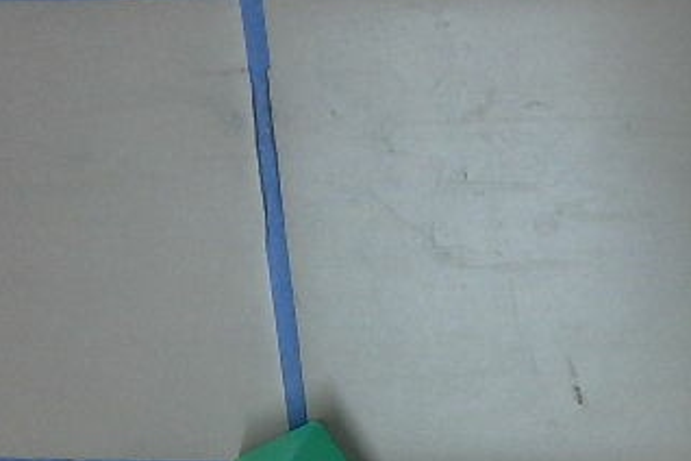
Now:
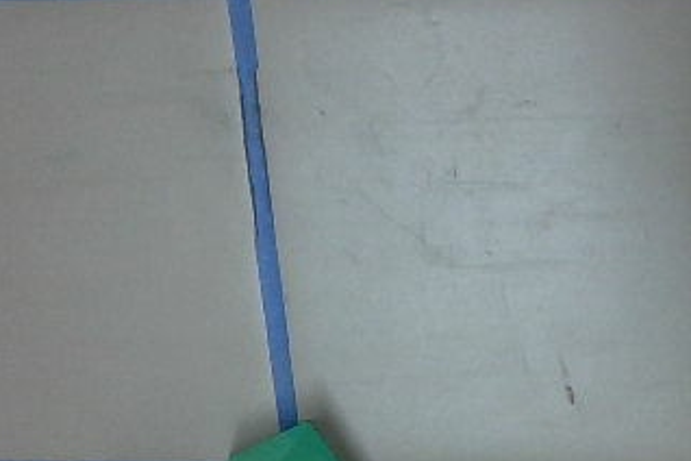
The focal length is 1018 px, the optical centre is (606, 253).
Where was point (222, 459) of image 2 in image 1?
[232, 458]
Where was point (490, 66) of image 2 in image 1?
[500, 67]
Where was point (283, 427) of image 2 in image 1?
[292, 426]
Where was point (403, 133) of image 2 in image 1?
[413, 134]
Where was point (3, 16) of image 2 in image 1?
[17, 16]
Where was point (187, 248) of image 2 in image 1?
[198, 247]
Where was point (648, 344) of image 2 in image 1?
[656, 345]
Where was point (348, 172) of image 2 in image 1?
[359, 172]
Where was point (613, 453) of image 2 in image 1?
[621, 453]
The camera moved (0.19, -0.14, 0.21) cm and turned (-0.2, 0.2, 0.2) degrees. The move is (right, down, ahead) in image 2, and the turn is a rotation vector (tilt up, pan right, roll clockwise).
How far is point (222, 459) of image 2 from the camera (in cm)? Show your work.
Same point in image 1: (232, 458)
Lens distortion: small
Without the rotation = (232, 458) rotated by (0.2, -0.2, -0.2) degrees = (229, 456)
Parallax in x = 229 - 222 = 7 px, too small to triangulate
Depth by eye ≈ 49.9 cm
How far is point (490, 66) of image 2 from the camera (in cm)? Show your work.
Same point in image 1: (500, 67)
Lens distortion: small
Without the rotation = (500, 67) rotated by (0.2, -0.2, -0.2) degrees = (496, 64)
Parallax in x = 496 - 490 = 6 px, too small to triangulate
Depth by eye ≈ 43.1 cm
